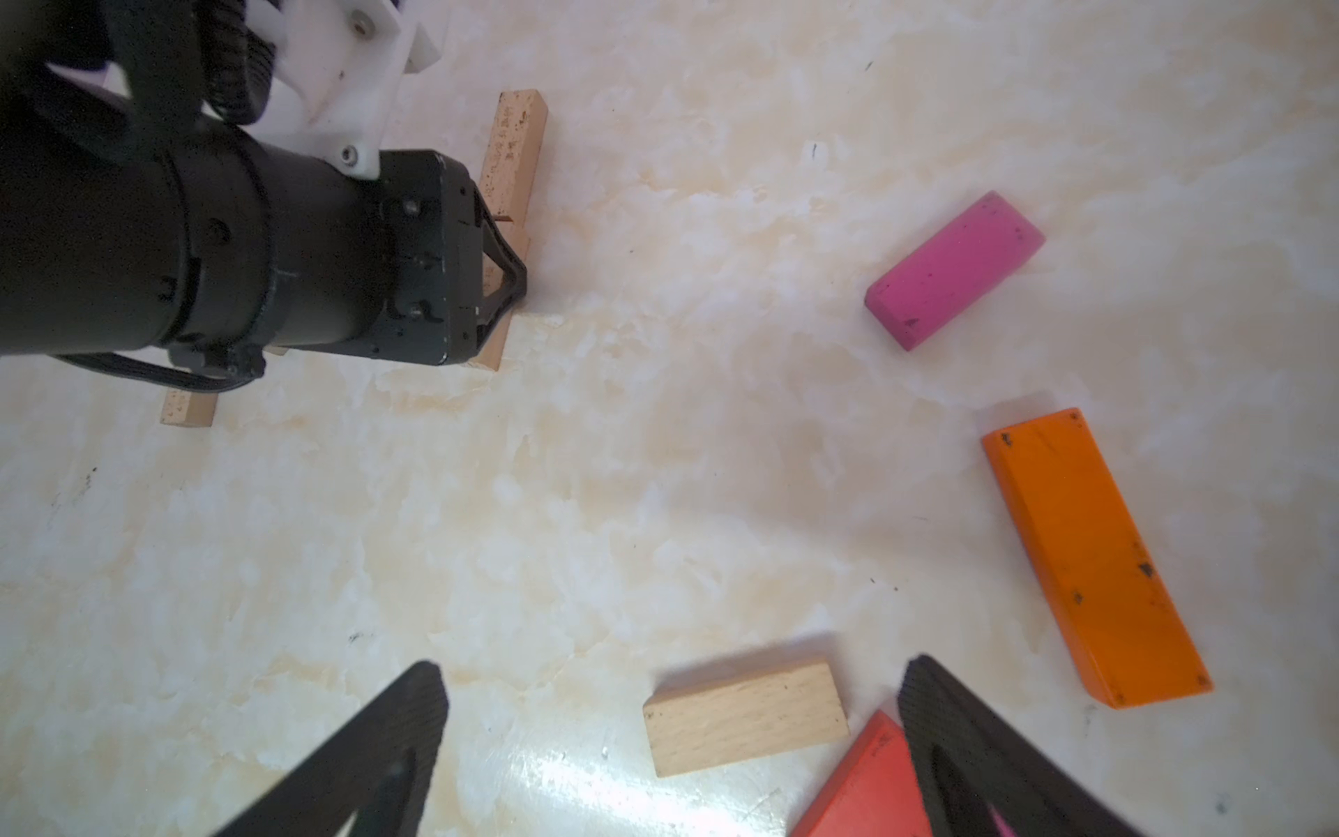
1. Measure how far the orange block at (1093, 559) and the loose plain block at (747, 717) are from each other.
Roughly 13.2 cm in a straight line.
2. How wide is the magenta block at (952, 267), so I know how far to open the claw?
About 3.0 cm.
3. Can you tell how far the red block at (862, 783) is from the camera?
The red block at (862, 783) sits about 16.6 cm away.
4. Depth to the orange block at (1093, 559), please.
16.0 cm, roughly.
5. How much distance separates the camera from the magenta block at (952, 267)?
Roughly 18.8 cm from the viewpoint.
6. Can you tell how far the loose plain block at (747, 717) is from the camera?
About 18.0 cm from the camera.
